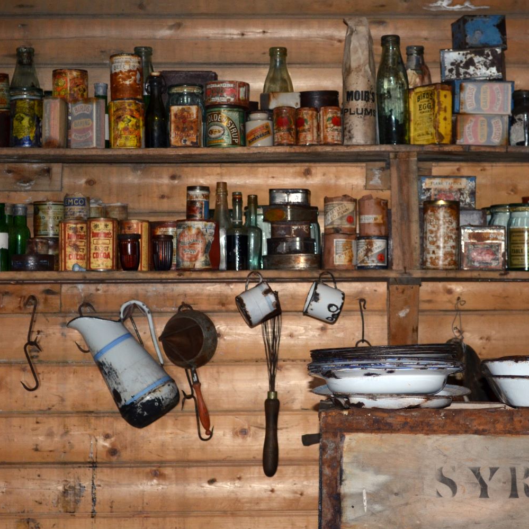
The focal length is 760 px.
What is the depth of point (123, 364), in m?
1.90
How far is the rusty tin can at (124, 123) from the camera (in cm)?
188.4
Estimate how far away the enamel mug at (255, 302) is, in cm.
191.7
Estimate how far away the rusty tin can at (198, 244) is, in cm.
184.8
